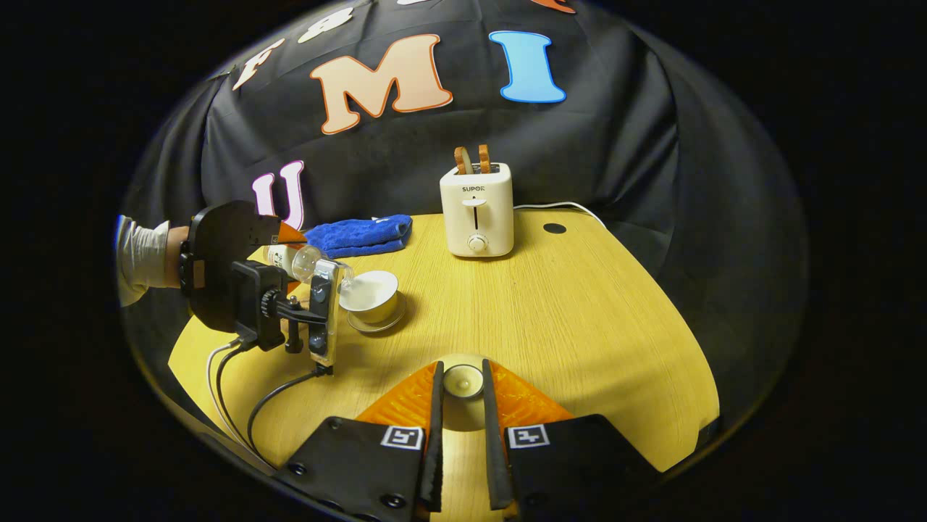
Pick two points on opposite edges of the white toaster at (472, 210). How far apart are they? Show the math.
Actual size ≈ 11.9 cm
Endpoints: (443, 212), (513, 208)
Apparent size = √((513 - 443)² + (212 - 208)²) = 70 px
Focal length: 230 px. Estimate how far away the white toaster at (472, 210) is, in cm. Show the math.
Depth = focal length · actual size / apparent size = 230 · 11.9 / 70 = 39.1 cm
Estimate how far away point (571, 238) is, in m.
0.468
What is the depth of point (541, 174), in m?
0.533
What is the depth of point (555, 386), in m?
0.201
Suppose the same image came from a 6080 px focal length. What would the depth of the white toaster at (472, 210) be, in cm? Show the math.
Depth = focal length · actual size / apparent size = 6080 · 11.9 / 70 = 1033.6 cm
